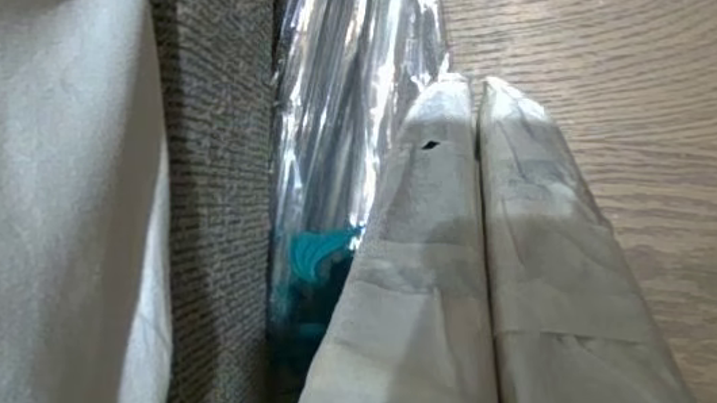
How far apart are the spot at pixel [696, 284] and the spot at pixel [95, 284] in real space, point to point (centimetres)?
48.7 cm
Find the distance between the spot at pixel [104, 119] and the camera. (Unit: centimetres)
21.5 cm
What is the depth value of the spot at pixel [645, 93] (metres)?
0.590 m
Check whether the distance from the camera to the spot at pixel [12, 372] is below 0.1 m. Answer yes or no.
no
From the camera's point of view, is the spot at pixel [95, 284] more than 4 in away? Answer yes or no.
yes
